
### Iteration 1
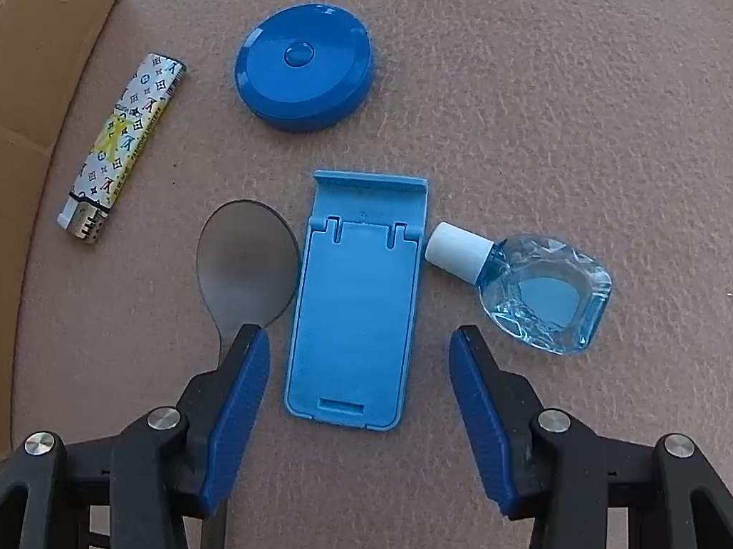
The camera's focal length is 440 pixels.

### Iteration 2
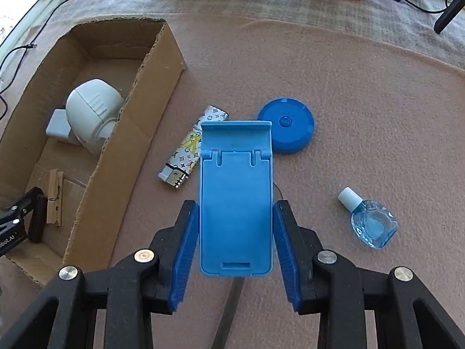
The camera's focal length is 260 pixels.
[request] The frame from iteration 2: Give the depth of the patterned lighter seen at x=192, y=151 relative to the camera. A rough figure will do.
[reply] I'd say 22 cm.
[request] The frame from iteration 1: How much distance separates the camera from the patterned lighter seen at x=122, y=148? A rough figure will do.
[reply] The camera is 15 cm from the patterned lighter seen at x=122, y=148.
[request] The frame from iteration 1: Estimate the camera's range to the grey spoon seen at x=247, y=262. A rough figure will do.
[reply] Around 14 cm.
